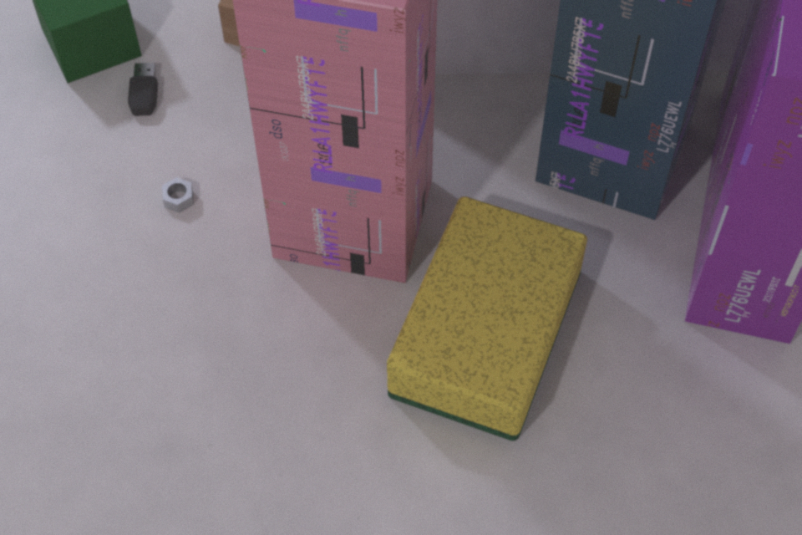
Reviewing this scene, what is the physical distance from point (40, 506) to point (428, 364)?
0.662 feet

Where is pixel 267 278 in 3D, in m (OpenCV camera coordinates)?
(-0.071, 0.006, 0.744)

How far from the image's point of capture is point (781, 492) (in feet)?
2.230

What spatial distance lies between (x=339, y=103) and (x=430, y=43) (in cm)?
6.4

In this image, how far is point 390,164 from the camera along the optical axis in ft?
2.136

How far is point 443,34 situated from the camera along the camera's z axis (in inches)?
30.97

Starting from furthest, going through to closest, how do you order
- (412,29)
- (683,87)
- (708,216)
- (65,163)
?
(65,163) > (708,216) > (683,87) > (412,29)

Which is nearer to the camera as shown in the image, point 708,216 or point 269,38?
point 269,38

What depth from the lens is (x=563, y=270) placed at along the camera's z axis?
2.308 ft

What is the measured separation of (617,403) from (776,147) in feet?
0.565

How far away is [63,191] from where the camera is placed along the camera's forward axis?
0.774m

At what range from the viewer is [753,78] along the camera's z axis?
0.629 m

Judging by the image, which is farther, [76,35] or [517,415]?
[76,35]

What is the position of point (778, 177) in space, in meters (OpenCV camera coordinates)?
(0.166, -0.039, 0.609)

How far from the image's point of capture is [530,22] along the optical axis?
77.9cm

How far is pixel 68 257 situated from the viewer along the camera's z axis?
0.751 meters

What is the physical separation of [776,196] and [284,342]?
0.855 feet

